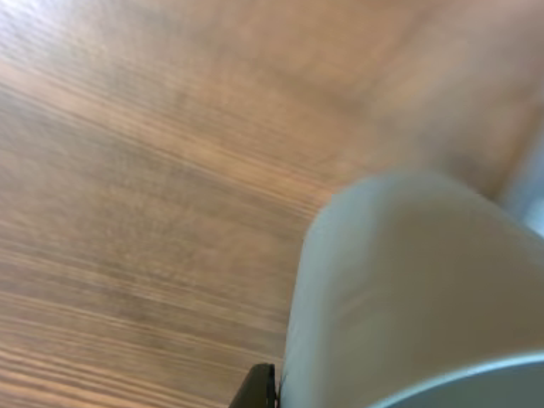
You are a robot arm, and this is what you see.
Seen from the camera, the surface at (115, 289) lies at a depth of 23 cm.
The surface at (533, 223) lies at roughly 24 cm from the camera.
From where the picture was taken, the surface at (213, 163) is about 21 cm away.
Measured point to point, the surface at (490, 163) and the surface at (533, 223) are 4 cm apart.
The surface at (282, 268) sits 23 cm from the camera.
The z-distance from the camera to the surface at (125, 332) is 23 cm.
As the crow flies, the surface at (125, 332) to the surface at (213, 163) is 10 cm.
